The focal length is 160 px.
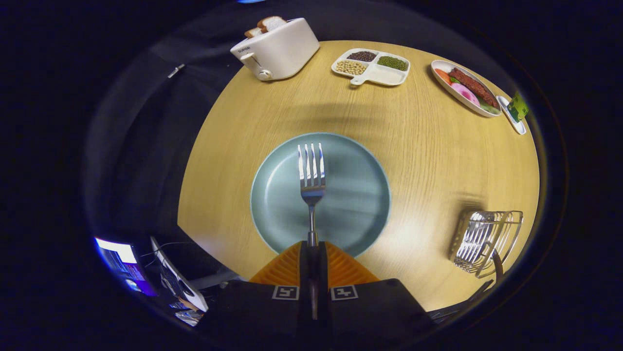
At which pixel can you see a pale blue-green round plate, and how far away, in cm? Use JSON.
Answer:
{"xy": [360, 204], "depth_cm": 21.4}

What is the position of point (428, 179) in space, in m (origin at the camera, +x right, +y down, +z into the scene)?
(0.170, -0.004, 0.196)

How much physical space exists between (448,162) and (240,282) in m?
0.30

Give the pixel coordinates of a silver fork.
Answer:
[311, 175]

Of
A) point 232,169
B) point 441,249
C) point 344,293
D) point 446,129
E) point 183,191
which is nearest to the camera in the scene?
point 344,293

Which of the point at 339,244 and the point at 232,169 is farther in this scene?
the point at 232,169

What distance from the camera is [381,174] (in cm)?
19.9

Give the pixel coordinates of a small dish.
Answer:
(520, 128)

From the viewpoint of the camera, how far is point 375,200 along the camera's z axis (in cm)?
20.7

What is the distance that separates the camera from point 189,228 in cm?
31.3

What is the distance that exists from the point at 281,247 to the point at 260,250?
0.200ft

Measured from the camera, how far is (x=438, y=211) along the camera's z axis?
182 millimetres

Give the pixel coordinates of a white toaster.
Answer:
[275, 48]

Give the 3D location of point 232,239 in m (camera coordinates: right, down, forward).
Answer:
(-0.167, 0.132, 0.272)

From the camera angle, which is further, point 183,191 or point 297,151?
point 183,191

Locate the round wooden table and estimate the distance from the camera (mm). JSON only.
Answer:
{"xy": [429, 146], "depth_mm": 202}

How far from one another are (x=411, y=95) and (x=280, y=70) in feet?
0.94

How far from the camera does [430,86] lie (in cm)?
20.9

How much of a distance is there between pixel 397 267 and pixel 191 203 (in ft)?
1.56

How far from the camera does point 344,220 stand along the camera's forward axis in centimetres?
21.7

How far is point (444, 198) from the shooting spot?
0.18 meters

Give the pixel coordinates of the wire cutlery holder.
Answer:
(482, 238)

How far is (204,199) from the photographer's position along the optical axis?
308 mm
